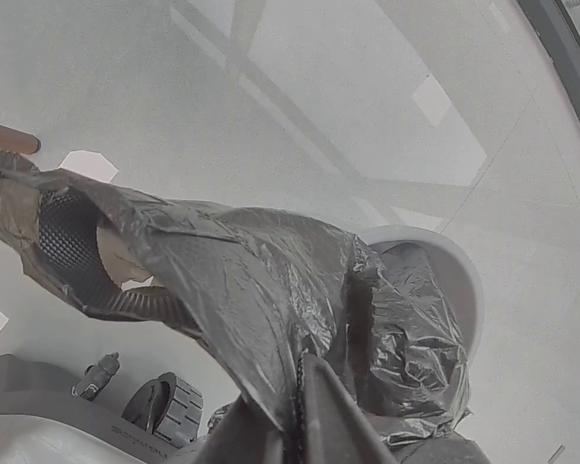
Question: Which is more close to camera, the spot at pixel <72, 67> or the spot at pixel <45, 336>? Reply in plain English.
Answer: That's the spot at pixel <72, 67>.

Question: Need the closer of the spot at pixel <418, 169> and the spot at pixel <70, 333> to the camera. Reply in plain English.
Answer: That's the spot at pixel <70, 333>.

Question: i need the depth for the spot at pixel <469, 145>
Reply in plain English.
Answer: It's about 503 millimetres away.

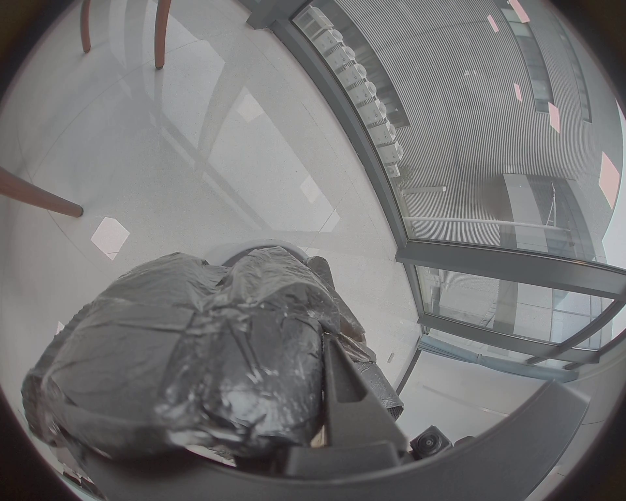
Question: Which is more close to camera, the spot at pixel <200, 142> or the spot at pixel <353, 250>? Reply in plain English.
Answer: That's the spot at pixel <200, 142>.

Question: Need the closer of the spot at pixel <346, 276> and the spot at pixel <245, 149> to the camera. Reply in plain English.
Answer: That's the spot at pixel <245, 149>.

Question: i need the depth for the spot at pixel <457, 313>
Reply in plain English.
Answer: It's about 1462 millimetres away.

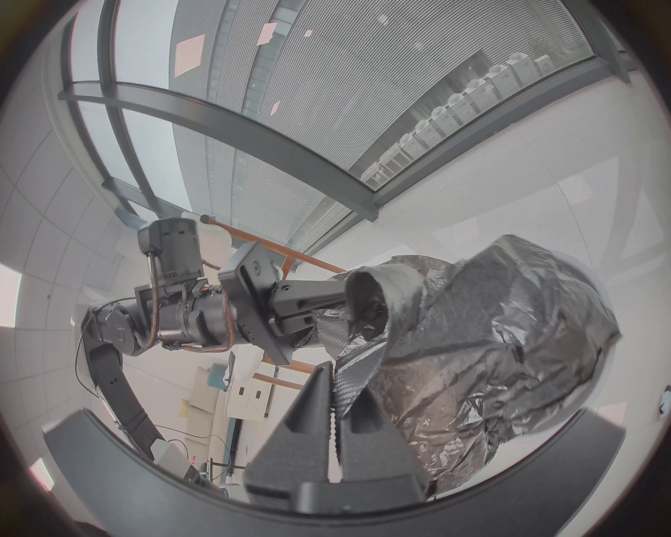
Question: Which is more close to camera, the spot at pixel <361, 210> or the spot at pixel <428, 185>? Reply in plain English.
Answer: That's the spot at pixel <428, 185>.

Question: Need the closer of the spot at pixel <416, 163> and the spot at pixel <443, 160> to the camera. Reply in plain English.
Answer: That's the spot at pixel <443, 160>.

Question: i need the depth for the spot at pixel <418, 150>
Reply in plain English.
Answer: It's about 648 millimetres away.

